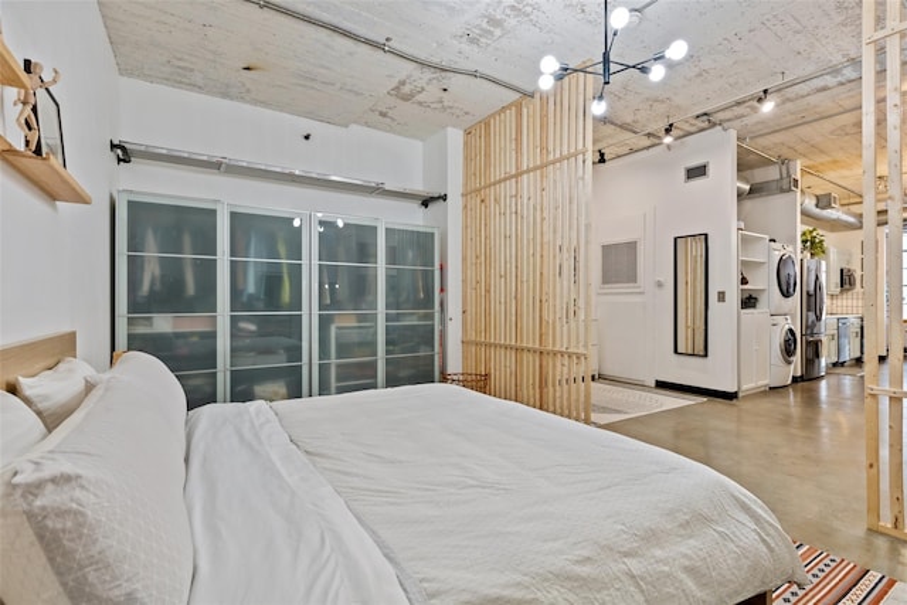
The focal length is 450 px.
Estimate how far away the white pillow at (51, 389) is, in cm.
128.9
